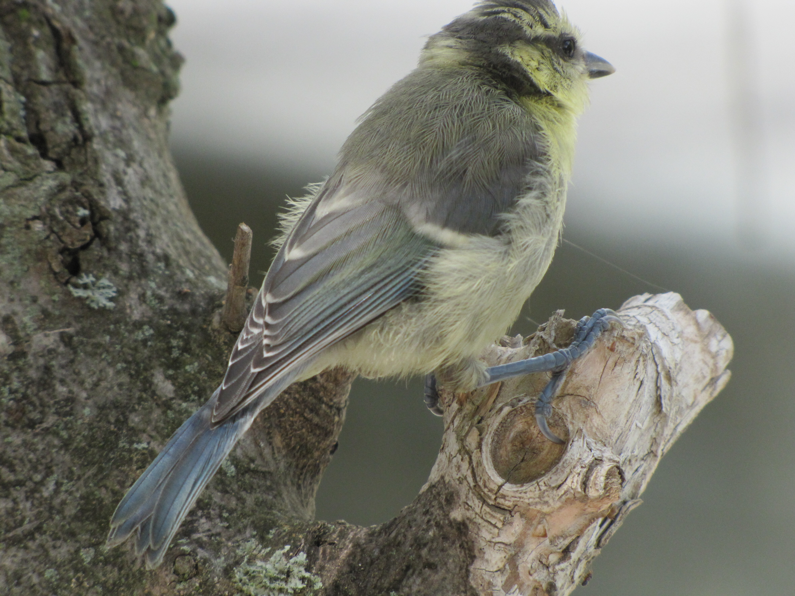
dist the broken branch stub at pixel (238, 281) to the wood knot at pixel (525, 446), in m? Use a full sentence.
The estimated distance from the wood knot at pixel (525, 446) to the broken branch stub at pixel (238, 281) is 0.054 m.
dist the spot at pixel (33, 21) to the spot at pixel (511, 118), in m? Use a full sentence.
The estimated distance from the spot at pixel (511, 118) to the spot at pixel (33, 21) is 0.089 m.
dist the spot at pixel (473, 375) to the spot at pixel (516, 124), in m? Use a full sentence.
The estimated distance from the spot at pixel (516, 124) to the spot at pixel (473, 375) is 0.044 m.
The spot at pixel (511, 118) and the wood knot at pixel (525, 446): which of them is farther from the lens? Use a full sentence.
Of the spot at pixel (511, 118) and the wood knot at pixel (525, 446), the one sitting further away is the spot at pixel (511, 118).
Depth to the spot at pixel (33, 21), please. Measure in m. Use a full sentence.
Measured from the camera, the spot at pixel (33, 21) is 0.176 m away.
